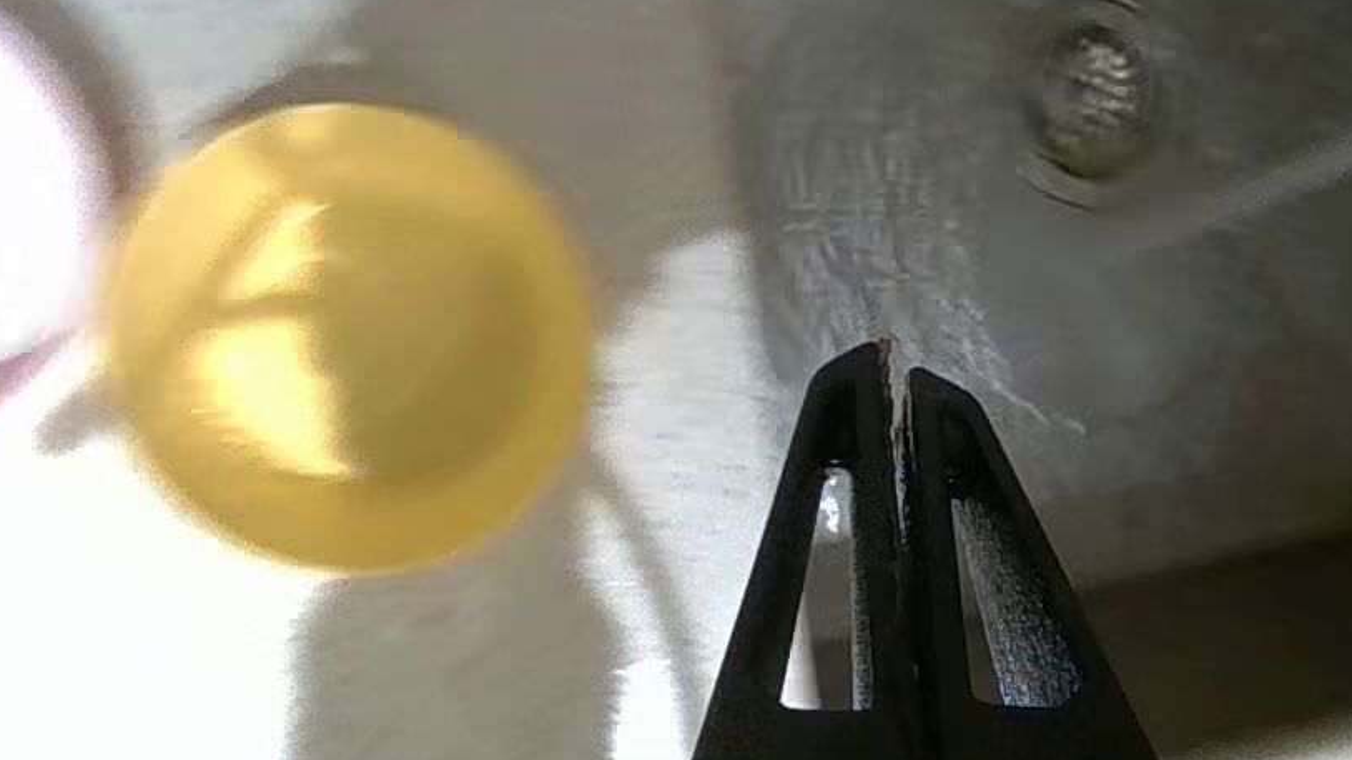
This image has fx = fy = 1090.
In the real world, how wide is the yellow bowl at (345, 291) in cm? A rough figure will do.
The span of the yellow bowl at (345, 291) from edge to edge is 12 centimeters.
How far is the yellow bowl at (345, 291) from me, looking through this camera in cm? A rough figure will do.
The range from the camera to the yellow bowl at (345, 291) is 32 centimeters.
